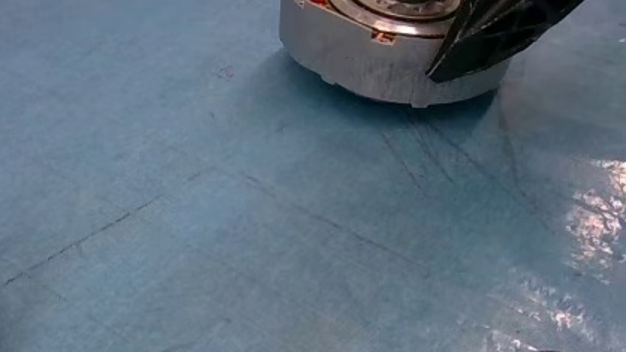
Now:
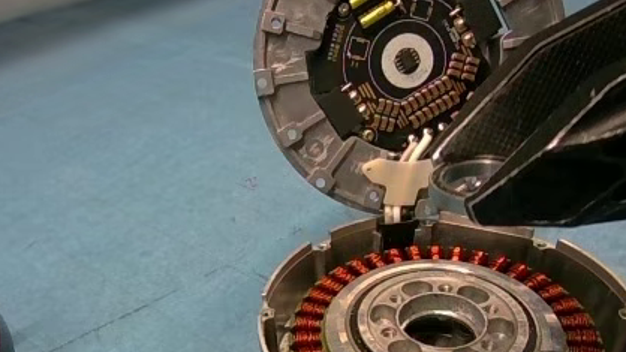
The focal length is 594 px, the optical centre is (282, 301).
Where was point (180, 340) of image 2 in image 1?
[171, 252]
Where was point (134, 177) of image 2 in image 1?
[93, 68]
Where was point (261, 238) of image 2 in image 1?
[245, 136]
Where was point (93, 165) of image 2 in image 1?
[44, 54]
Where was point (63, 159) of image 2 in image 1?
[8, 47]
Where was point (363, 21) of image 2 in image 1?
out of view
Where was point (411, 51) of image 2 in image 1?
out of view
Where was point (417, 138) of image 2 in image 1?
hidden
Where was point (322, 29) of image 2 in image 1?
out of view
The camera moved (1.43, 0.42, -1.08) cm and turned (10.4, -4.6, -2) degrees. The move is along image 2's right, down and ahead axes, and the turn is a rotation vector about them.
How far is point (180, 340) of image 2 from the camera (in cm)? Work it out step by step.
Match in image 1: (171, 252)
Lens distortion: small
With the camera's turn undone = (171, 252) rotated by (-10.4, 4.6, 2) degrees = (220, 357)
Shift in x = 220 - 180 = 40 px
Pixels from centre = 220 - 282 = -62 px
Depth = (focal length * move right - pixels from centre * move ahead) / shift = (594 * 1.43 - (-62) * (-1.08)) / 40 = (849.42 - 66.96) / 40 = 782.46 / 40 = 19.6 cm
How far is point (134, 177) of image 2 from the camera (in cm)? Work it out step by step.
Match in image 1: (93, 68)
Lens distortion: small
With the camera's turn undone = (93, 68) rotated by (-10.4, 4.6, 2) degrees = (158, 184)
Shift in x = 158 - 134 = 24 px
Pixels from centre = 158 - 282 = -124 px
Depth = (focal length * move right - pixels from centre * move ahead) / shift = (594 * 1.43 - (-124) * (-1.08)) / 24 = (849.42 - 133.92) / 24 = 715.5 / 24 = 29.8 cm
